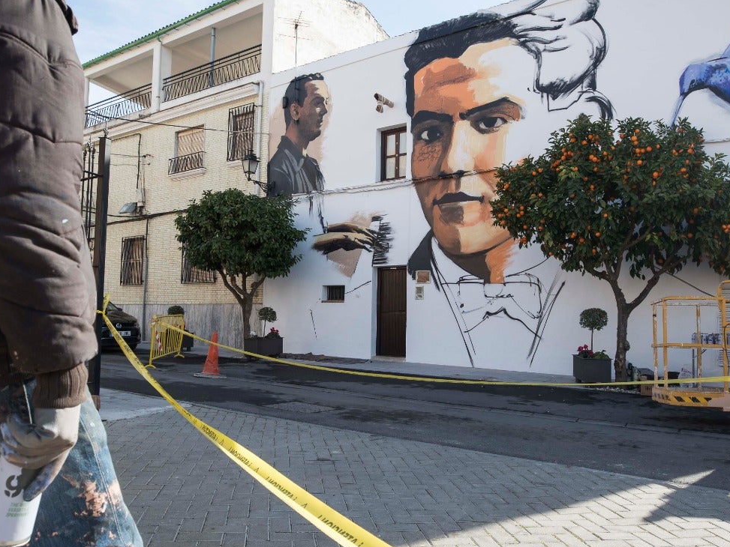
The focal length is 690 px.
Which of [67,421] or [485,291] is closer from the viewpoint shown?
[67,421]

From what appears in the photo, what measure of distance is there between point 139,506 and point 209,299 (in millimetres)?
17018

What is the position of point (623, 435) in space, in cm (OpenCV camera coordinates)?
(277, 173, 753)

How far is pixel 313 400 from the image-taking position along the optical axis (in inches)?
397

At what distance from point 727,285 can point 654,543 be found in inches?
358

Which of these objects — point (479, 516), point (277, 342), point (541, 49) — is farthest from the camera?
point (277, 342)

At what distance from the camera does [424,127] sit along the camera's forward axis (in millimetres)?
16723

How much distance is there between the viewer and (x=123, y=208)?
23.9 meters

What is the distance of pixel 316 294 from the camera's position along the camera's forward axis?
61.9ft

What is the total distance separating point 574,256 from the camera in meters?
11.9

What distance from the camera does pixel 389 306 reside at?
17672mm

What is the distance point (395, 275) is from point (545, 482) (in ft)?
40.7

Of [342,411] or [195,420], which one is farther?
[342,411]

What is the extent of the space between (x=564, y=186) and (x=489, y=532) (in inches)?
343

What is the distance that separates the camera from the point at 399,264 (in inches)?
677

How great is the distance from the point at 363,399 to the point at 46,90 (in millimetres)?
9177

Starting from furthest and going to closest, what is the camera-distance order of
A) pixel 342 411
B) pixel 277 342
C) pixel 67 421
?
pixel 277 342 → pixel 342 411 → pixel 67 421

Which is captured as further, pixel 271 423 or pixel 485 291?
pixel 485 291

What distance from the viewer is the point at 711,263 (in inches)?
446

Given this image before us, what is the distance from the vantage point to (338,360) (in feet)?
58.3

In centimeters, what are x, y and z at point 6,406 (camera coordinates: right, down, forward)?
(-74, 27, 146)

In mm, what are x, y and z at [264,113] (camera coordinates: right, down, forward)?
(-2979, -4764, 20402)

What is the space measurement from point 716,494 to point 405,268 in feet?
40.9
